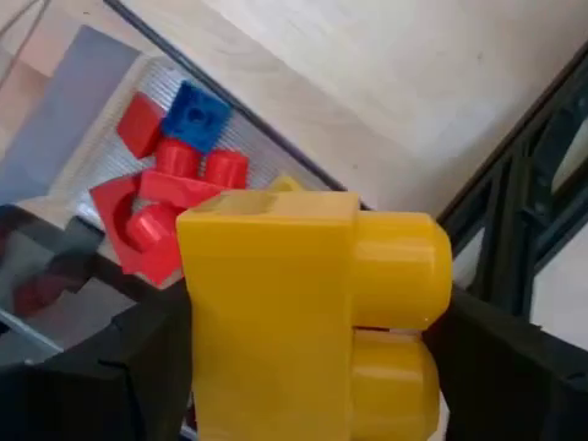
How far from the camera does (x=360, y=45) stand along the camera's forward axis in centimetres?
24.5

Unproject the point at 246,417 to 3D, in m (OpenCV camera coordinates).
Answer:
(-0.011, 0.046, 0.093)

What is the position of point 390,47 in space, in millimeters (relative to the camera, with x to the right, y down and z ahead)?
(59, -107, 246)

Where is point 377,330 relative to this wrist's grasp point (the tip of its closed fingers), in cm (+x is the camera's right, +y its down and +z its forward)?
(1.3, 0.7, -1.4)

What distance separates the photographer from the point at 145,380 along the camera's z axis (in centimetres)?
6.3

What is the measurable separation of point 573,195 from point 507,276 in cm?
10.4

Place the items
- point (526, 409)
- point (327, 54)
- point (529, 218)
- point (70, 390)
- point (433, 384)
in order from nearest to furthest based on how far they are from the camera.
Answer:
1. point (70, 390)
2. point (526, 409)
3. point (433, 384)
4. point (529, 218)
5. point (327, 54)

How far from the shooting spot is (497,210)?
226mm

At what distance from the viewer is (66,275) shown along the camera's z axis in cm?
28.5

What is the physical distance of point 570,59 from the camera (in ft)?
0.821

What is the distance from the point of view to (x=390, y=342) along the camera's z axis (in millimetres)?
92

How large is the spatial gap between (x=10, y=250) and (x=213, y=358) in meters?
0.266

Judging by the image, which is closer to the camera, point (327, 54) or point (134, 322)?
point (134, 322)

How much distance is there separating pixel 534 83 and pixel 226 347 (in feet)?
0.860

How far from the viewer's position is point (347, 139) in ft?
0.859

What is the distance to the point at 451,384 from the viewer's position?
0.089 m

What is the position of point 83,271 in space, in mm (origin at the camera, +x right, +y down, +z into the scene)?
(-155, 37, 285)

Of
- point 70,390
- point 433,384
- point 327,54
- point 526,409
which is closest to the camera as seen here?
point 70,390

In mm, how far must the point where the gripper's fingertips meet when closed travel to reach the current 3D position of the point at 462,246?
188

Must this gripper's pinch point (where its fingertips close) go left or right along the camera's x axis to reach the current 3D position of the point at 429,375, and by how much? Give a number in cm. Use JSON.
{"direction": "right", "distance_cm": 2.3}

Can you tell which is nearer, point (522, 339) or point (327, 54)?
point (522, 339)

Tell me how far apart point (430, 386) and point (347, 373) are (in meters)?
0.019

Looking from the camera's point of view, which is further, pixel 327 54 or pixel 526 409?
pixel 327 54

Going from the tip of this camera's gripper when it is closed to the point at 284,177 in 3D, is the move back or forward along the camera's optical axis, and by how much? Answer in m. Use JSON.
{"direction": "forward", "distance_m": 0.157}

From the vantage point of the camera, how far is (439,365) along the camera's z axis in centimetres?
9.4

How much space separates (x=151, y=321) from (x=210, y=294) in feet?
0.048
